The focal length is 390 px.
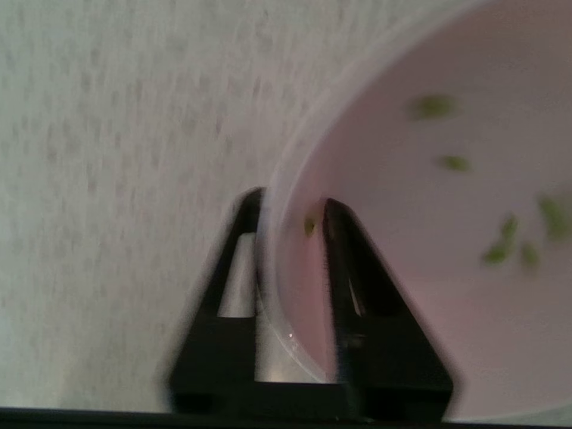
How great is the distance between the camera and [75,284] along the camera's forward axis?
0.496 ft

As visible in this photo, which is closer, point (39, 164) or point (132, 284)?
point (39, 164)

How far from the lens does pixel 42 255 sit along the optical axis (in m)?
0.14

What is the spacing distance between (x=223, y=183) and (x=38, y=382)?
138 mm

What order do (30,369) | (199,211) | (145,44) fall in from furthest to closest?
(30,369) → (199,211) → (145,44)

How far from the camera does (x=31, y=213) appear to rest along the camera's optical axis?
0.13 metres

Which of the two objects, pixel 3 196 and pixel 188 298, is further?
pixel 188 298

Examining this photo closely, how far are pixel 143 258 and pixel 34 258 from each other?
1.65 inches

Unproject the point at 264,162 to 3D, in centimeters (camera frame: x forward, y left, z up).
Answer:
(13.7, 0.8, 1.8)

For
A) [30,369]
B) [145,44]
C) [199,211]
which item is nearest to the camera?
[145,44]

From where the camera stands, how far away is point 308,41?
0.12m

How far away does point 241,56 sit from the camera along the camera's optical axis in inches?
4.82

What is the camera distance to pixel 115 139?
0.13m

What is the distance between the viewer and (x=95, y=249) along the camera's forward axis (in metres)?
0.14

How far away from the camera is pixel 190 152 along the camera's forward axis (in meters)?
0.13

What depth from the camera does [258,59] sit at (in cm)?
12.3

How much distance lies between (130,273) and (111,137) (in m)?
0.06

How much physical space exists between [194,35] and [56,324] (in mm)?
132

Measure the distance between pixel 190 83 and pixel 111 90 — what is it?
0.03 metres

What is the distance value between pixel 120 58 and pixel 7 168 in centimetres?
5.8

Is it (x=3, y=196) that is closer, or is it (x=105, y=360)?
(x=3, y=196)

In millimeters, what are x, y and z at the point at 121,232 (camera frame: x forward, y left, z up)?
(143, 63, -7)

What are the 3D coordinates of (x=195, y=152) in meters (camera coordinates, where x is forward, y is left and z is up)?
(0.133, 0.032, 0.021)
